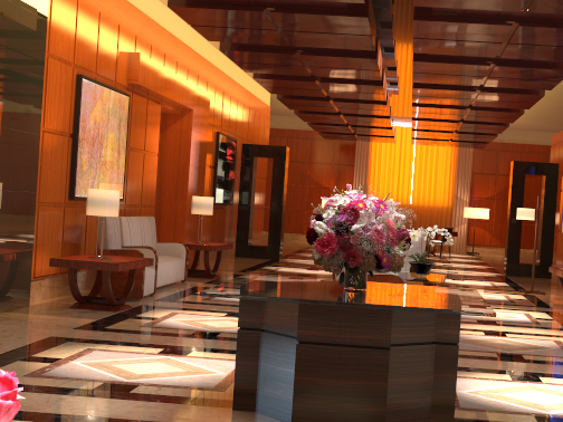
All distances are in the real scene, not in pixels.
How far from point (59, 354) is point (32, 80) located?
3648 millimetres

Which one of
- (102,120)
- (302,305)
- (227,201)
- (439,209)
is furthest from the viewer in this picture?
(439,209)

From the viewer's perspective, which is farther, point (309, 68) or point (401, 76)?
point (401, 76)

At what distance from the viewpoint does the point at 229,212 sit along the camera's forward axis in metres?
21.8

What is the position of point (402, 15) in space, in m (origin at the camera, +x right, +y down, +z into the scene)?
(1.80, -2.92, 14.65)

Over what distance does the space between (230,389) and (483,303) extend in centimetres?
186

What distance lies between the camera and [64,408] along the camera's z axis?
227 inches

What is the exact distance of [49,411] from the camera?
566cm

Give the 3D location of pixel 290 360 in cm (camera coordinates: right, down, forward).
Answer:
(6, 85, 567)

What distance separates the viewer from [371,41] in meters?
12.0

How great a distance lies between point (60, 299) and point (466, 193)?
74.9 feet

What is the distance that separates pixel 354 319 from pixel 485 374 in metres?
2.71

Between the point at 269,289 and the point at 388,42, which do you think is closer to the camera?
the point at 269,289

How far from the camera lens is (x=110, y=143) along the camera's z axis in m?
12.9

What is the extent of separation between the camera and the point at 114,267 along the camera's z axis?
10158 millimetres

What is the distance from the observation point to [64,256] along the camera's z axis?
1164 centimetres

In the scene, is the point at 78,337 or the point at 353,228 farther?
the point at 78,337

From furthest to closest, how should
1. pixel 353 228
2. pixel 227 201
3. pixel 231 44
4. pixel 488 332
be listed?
pixel 227 201
pixel 231 44
pixel 488 332
pixel 353 228

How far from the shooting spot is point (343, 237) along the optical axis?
5857 millimetres

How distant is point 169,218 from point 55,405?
11285mm

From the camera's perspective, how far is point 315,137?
3326 cm

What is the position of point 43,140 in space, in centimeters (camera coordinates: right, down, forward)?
(-253, -75, 1078)

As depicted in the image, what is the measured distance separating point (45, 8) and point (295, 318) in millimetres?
6040
